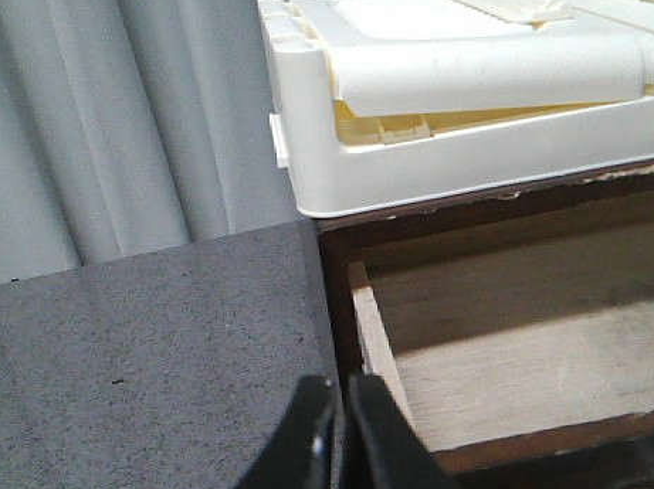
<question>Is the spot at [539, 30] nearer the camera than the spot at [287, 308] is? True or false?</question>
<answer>True.</answer>
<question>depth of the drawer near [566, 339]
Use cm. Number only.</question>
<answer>34</answer>
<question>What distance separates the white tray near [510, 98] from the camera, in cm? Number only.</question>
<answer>29</answer>
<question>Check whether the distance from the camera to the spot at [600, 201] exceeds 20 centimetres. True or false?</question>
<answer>True.</answer>
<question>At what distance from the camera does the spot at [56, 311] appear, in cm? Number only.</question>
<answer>73</answer>
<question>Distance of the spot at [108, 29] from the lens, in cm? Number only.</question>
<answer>70</answer>
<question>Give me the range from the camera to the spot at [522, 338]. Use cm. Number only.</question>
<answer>34</answer>
